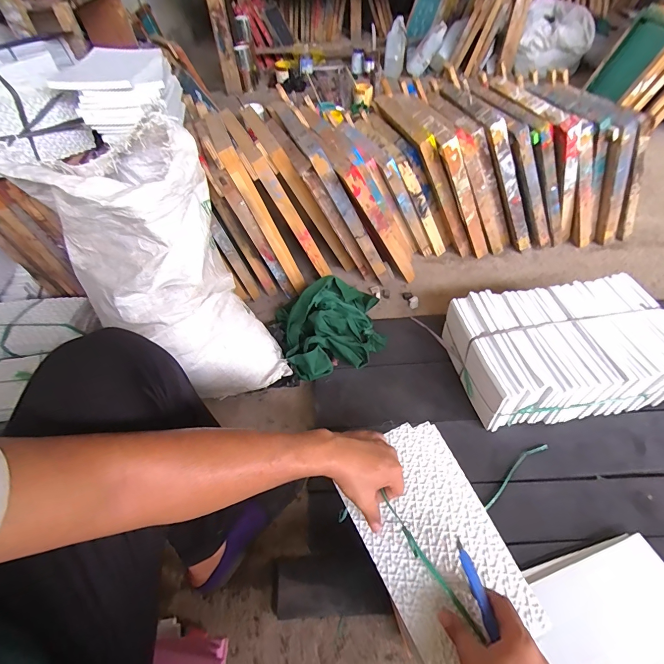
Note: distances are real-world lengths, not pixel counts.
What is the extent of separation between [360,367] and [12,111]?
89.5 cm

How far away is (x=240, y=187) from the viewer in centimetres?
83.2

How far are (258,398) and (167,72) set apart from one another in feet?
2.789

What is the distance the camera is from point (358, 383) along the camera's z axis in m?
0.877

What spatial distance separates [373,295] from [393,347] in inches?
9.54

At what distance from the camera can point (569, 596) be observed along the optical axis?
23.46 inches

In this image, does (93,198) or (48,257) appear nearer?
(93,198)

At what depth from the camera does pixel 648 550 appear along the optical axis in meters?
0.626

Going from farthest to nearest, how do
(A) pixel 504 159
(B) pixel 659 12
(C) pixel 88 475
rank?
1. (B) pixel 659 12
2. (A) pixel 504 159
3. (C) pixel 88 475

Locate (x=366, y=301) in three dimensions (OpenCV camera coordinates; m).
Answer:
(0.105, -0.094, 1.071)

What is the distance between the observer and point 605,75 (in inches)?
63.49

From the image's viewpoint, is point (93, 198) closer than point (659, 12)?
Yes

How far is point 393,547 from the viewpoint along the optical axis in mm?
482

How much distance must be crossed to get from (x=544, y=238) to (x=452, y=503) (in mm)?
1008

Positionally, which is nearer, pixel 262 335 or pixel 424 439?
pixel 424 439

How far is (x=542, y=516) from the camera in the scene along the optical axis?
690mm

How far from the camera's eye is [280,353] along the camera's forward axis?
3.017 ft

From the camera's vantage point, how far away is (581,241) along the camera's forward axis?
3.878ft

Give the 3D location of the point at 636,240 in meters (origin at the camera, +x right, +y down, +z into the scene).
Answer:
(1.032, -0.312, 1.192)

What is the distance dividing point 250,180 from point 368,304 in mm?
476

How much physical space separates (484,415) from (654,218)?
1103 millimetres

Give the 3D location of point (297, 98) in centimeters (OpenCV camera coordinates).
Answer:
(-18.3, -122.0, 184.0)

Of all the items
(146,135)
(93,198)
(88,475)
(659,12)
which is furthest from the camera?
(659,12)
